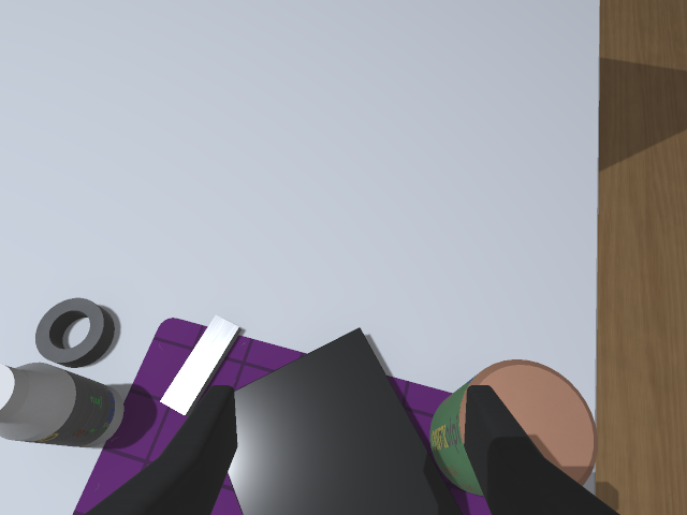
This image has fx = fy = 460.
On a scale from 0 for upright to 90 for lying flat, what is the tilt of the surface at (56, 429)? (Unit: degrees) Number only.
0

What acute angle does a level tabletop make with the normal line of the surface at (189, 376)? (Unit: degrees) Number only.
90

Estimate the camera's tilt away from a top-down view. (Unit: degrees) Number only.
25

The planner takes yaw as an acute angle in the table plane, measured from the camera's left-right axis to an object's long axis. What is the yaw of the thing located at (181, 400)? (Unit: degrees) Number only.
63

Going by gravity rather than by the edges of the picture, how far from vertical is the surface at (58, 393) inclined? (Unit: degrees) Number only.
24

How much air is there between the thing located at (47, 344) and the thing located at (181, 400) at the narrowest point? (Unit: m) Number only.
0.068

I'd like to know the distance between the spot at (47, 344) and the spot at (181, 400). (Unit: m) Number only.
0.118

